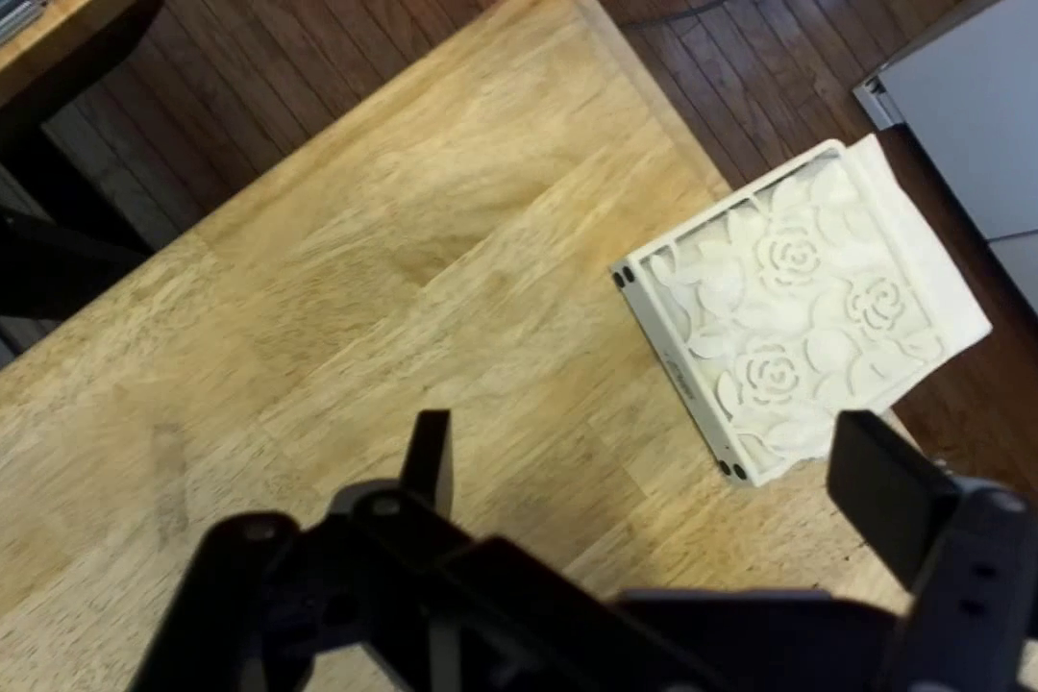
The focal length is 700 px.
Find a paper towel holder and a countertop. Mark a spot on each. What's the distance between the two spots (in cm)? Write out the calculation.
Paper towel holder: pixel (782, 317), depth ≈ 41.9 cm
Countertop: pixel (391, 280), depth ≈ 42.4 cm
Difference in the image plane ≈ 23.4 cm
Depth difference = 42.4 - 41.9 = 0.5 cm
Total distance = √(difference in the image plane² + depth difference²) = √(23.4² + 0.5²) = 23.4 cm
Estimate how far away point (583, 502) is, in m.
0.441
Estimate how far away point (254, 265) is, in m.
0.414
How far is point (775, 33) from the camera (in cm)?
146.9
